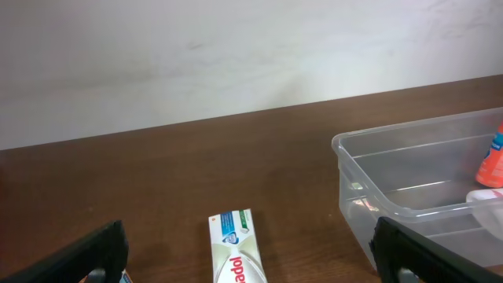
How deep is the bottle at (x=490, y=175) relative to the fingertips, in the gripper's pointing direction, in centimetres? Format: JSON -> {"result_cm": 19.4}
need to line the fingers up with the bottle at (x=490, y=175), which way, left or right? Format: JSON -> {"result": "right"}
